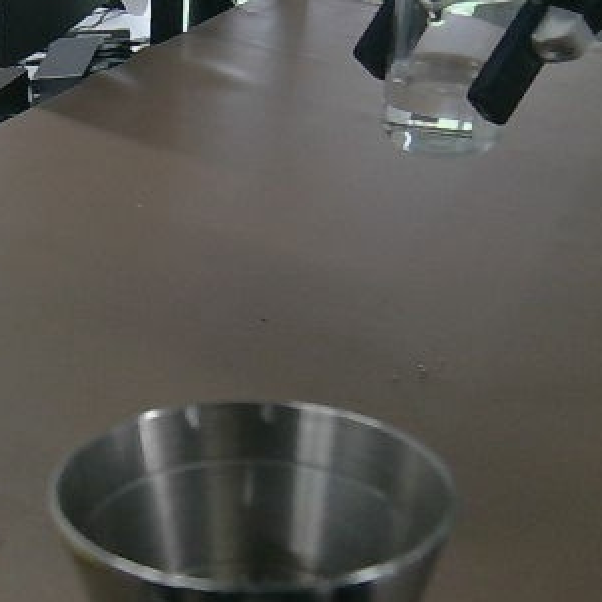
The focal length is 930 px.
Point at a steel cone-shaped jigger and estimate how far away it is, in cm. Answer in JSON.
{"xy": [256, 545], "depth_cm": 17.0}
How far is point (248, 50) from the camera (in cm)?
105.0
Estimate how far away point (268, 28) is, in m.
1.123
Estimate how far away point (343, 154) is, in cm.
83.1
